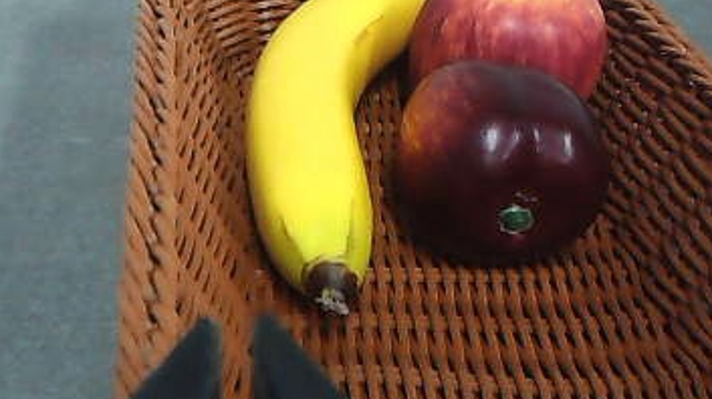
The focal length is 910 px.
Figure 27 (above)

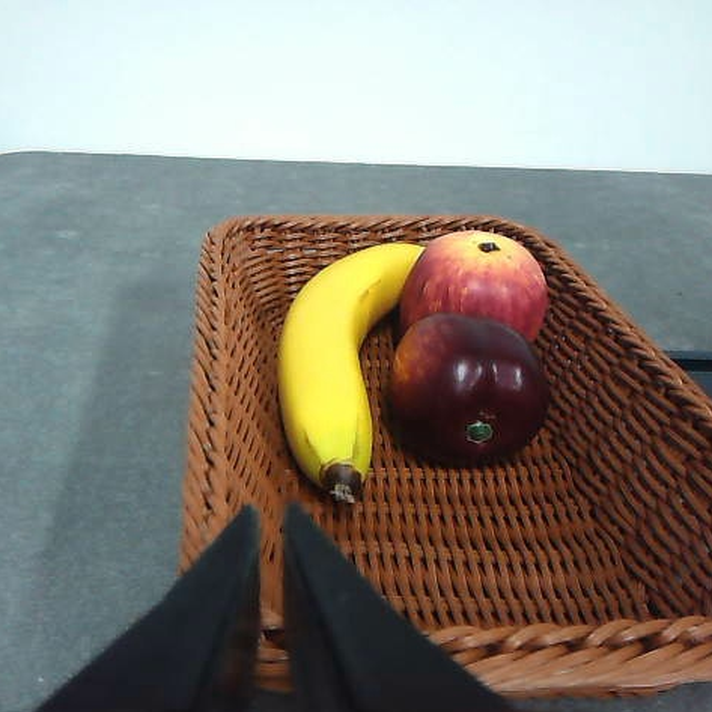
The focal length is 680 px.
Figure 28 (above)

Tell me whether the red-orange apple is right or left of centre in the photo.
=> right
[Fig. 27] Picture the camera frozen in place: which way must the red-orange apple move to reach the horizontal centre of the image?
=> left
